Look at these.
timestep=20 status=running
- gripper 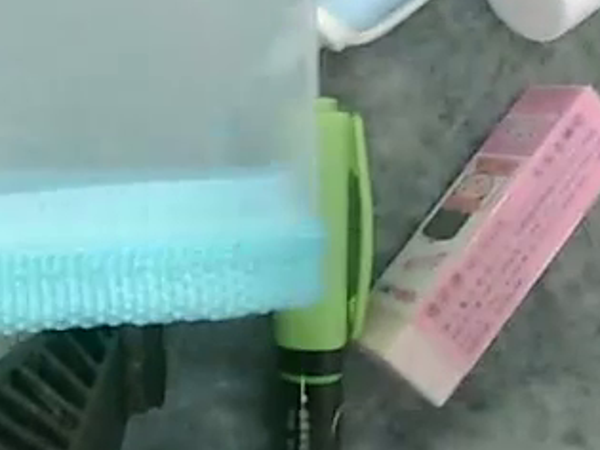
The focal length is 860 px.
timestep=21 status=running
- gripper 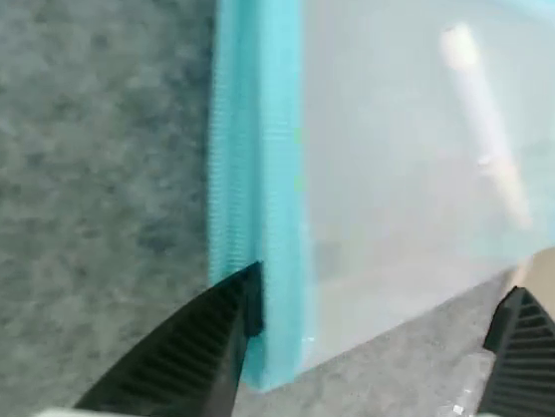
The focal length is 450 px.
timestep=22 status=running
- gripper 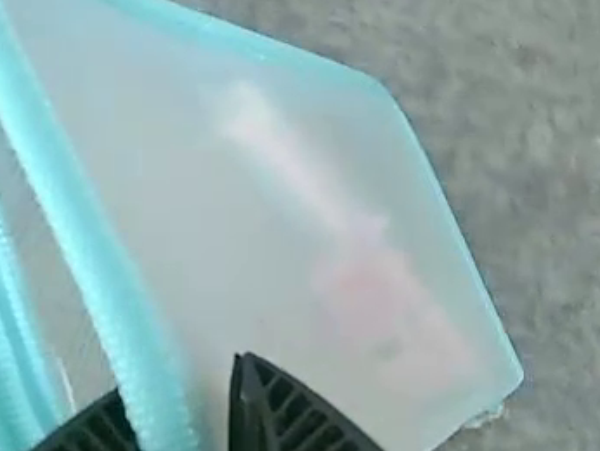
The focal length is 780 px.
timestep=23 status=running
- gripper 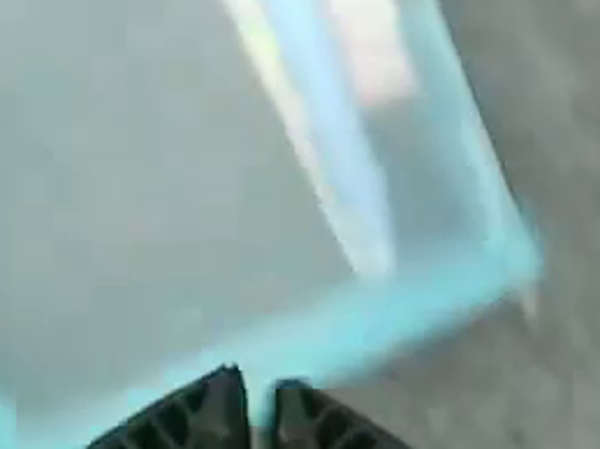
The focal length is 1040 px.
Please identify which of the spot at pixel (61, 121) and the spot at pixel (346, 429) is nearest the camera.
the spot at pixel (346, 429)
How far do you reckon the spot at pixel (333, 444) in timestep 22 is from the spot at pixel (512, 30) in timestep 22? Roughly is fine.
252 mm
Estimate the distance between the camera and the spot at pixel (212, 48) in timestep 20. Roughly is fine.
133 mm
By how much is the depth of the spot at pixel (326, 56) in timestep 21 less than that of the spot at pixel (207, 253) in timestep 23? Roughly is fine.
95 mm
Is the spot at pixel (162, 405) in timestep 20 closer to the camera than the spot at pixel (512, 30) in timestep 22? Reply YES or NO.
YES
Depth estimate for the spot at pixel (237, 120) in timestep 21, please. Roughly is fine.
111 mm
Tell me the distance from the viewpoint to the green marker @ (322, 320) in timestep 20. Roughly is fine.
135 mm
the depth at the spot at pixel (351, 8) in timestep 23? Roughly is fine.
220 mm
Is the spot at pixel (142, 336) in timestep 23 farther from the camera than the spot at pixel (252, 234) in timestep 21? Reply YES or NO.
YES
